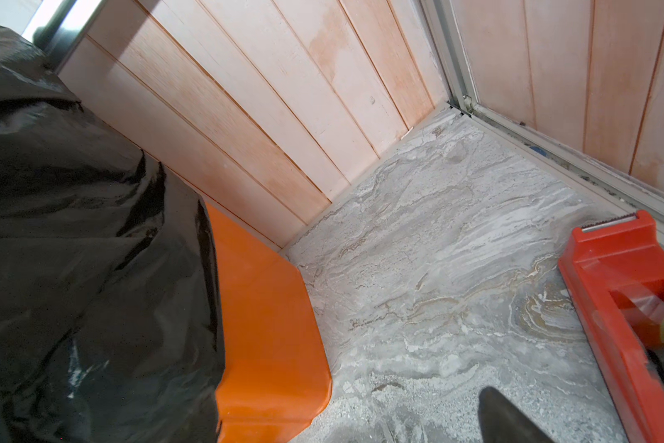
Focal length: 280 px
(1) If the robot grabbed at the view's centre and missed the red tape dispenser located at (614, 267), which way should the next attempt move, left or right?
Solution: right
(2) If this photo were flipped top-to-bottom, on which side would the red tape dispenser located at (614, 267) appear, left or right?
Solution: right
